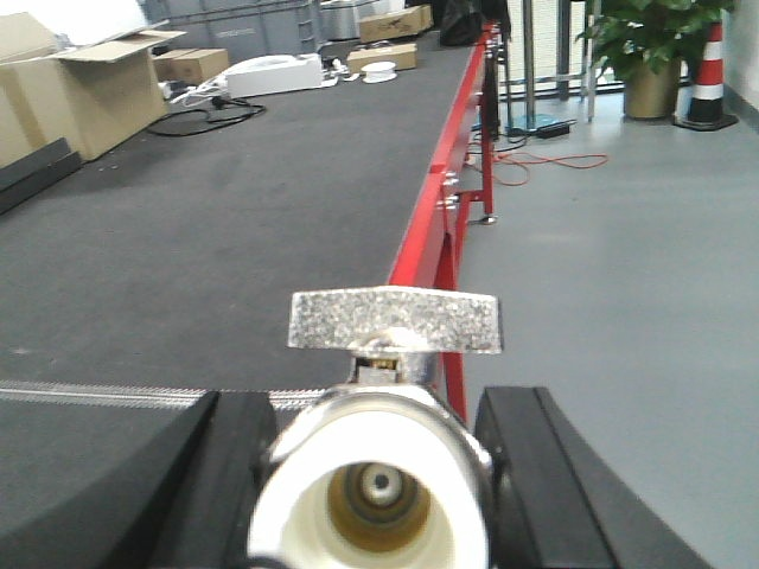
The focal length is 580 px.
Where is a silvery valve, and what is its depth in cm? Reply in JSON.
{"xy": [394, 328], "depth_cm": 17.7}
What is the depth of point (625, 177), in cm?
277.1
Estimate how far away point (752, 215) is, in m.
2.282
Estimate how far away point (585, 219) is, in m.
2.453
